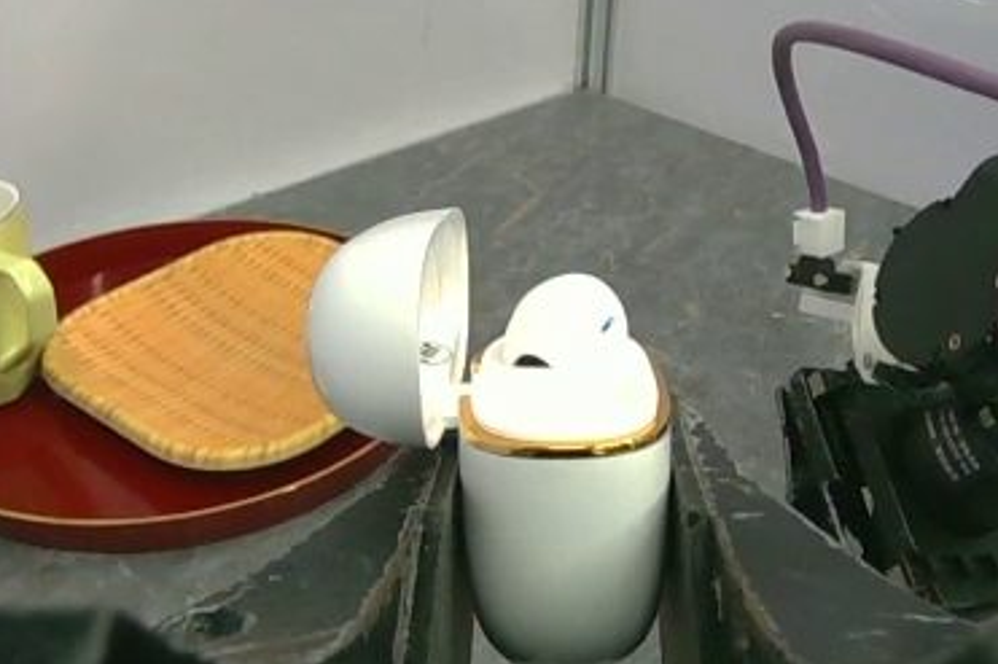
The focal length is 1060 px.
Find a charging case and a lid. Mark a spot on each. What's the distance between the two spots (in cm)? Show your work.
Charging case: at (566, 442), depth: about 10.3 cm
Lid: at (388, 307), depth: about 10.8 cm
Gap across the image: about 2.2 cm
Depth gap = 10.8 - 10.3 = 0.5 cm
Straight-line distance = sqrt(gap across the image^2 + depth gap^2) = sqrt(2.2^2 + 0.5^2) = 2.3 cm
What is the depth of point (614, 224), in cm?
81.6
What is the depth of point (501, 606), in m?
0.109
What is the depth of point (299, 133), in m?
0.870
